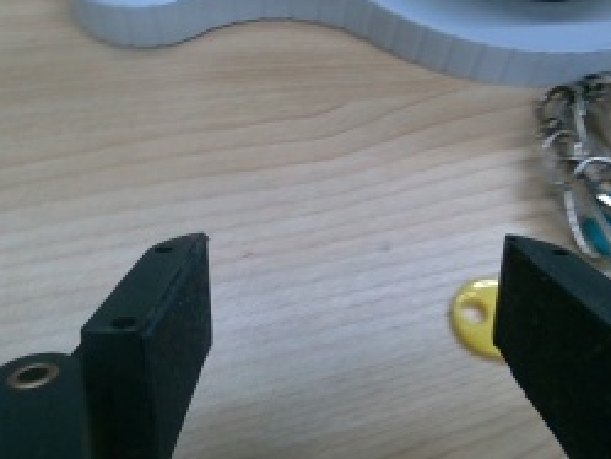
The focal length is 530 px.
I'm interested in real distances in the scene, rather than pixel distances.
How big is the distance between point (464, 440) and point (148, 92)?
142 mm

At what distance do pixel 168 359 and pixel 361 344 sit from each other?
0.070 metres

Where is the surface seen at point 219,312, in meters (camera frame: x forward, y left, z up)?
(0.137, 0.022, -0.022)

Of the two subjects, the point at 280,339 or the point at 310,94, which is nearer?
the point at 280,339

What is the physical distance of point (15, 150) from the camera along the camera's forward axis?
161 millimetres

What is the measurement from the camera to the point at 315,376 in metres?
0.130

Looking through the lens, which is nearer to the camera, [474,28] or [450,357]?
[450,357]

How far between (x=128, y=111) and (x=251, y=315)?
82 millimetres

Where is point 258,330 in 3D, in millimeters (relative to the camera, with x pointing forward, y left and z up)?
(136, 12, -26)

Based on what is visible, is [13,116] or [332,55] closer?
[13,116]

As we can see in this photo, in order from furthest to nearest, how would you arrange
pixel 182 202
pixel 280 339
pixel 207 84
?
pixel 207 84
pixel 182 202
pixel 280 339

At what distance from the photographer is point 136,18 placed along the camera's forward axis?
18.0cm

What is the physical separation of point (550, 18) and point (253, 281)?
14.3cm

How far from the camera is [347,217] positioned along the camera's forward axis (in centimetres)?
15.6

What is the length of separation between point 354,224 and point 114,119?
0.084 metres

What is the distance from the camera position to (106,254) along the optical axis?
0.473 feet

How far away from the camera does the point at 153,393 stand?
6.9cm

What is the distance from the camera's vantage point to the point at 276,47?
0.193 meters

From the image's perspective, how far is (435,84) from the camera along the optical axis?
188mm

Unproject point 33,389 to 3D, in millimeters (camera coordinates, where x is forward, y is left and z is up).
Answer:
(62, 32, -19)

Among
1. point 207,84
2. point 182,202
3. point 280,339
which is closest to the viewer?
point 280,339

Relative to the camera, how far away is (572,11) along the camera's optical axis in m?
0.193

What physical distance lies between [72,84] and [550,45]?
16.1 centimetres
